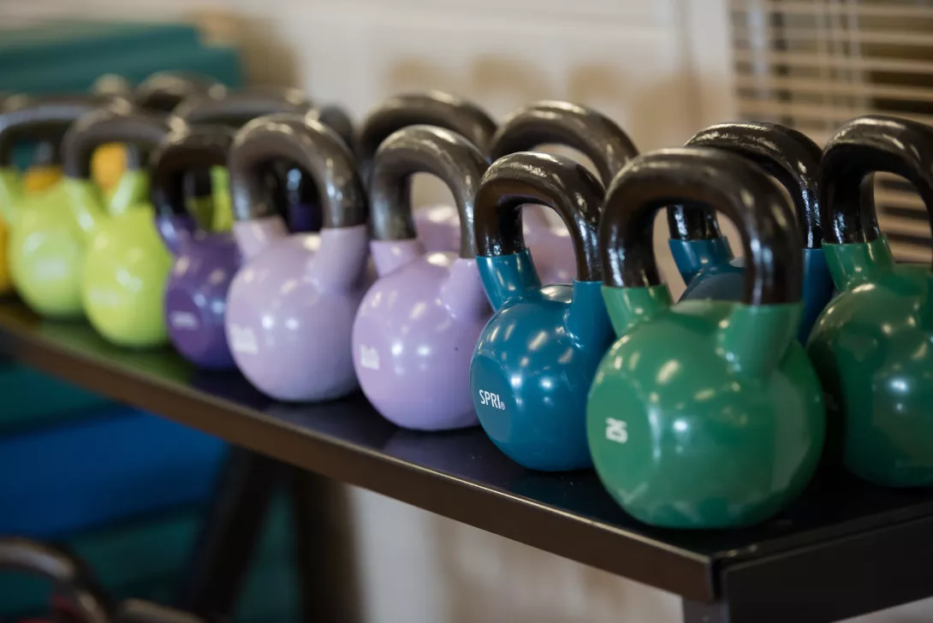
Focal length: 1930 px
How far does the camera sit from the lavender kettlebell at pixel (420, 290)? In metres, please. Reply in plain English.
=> The distance from the camera to the lavender kettlebell at pixel (420, 290) is 1.31 m.
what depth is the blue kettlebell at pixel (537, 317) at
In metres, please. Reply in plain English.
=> In camera coordinates, the blue kettlebell at pixel (537, 317) has a depth of 1.19 m.
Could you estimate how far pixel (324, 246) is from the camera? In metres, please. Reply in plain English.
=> Seen from the camera, pixel (324, 246) lies at a depth of 1.40 m.
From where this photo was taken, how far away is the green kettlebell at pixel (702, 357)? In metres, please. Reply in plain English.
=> The camera is separated from the green kettlebell at pixel (702, 357) by 1.07 m.
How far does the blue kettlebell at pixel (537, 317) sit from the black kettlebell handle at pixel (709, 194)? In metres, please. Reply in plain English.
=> The 3D distance between the black kettlebell handle at pixel (709, 194) and the blue kettlebell at pixel (537, 317) comes to 0.17 m.
